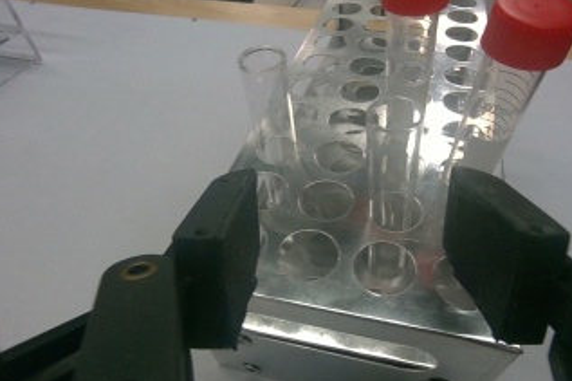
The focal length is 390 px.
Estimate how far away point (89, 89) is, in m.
0.32
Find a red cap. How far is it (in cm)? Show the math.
Location: (536, 17)
Edges: (491, 12), (571, 44)
Apparent size = sqrt((571 - 491)^2 + (44 - 12)^2) = 86 px
Physical size: about 2.0 cm
Distance from the camera = focal length * physical size / apparent size = 390 * 2.0 / 86 = 9.1 cm
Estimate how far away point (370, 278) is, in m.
0.12
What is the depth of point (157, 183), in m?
0.25
